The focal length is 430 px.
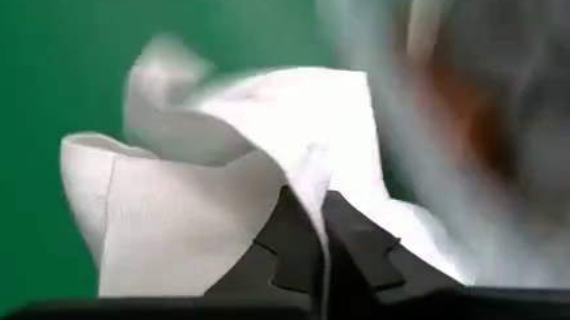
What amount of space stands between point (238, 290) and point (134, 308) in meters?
0.027

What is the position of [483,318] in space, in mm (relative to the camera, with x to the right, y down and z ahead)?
(17, 13, 37)

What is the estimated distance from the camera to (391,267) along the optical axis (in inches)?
2.64

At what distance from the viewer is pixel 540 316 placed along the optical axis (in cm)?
3.6

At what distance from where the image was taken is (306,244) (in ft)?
0.247

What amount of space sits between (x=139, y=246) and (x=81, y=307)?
87 mm

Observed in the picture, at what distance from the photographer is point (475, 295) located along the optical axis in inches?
1.52

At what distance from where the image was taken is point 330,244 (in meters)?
0.083

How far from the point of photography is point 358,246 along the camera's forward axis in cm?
7.4

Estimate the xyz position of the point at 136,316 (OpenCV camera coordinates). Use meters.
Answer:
(-0.012, 0.013, 0.035)

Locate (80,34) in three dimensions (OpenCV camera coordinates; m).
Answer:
(-0.105, -0.065, 0.210)

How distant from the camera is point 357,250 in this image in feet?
0.240

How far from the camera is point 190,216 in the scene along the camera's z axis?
0.385 feet

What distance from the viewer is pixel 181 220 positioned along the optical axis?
0.385 ft
